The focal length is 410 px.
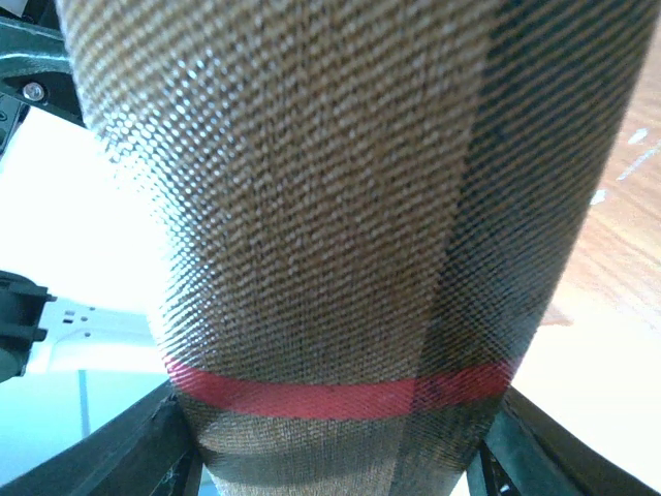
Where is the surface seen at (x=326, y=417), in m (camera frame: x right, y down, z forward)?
(-0.001, 0.028, 0.066)

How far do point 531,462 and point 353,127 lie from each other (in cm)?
5.8

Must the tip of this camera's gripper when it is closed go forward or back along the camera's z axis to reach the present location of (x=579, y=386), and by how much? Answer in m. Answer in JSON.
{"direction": "forward", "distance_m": 0.138}

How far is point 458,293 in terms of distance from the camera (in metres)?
0.06

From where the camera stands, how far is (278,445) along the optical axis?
0.233 feet

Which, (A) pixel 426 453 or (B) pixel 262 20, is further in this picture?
(A) pixel 426 453

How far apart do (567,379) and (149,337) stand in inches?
15.44

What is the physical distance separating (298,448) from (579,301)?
0.737 ft

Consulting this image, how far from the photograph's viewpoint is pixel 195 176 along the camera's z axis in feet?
0.16

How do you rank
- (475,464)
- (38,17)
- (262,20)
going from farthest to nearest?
(38,17)
(475,464)
(262,20)

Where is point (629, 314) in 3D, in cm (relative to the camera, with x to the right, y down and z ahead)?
(15.8, 3.6, 21.1)

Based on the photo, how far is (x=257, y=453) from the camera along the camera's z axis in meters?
0.07

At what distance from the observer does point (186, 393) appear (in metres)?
0.07

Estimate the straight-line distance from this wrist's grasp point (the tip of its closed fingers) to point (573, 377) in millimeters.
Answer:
206

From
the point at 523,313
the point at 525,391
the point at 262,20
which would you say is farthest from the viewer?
the point at 525,391

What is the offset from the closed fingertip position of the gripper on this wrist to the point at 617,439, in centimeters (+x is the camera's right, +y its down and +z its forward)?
(15.2, 7.1, 11.8)

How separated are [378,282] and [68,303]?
0.46 m

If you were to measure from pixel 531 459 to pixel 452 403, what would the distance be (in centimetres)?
1.4

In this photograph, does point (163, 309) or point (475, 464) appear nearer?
point (163, 309)

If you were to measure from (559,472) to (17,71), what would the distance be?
198 mm

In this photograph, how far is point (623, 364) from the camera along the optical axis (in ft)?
0.70

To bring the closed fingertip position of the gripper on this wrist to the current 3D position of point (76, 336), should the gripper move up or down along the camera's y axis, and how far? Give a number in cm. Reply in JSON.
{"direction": "down", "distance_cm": 5.6}

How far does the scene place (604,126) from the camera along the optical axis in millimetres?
47

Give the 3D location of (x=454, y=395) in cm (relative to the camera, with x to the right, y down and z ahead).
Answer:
(2.1, 2.4, 6.6)

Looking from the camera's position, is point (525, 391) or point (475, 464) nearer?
point (475, 464)

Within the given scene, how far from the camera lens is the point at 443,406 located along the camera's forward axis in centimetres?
6.7

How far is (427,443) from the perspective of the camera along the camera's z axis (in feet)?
0.24
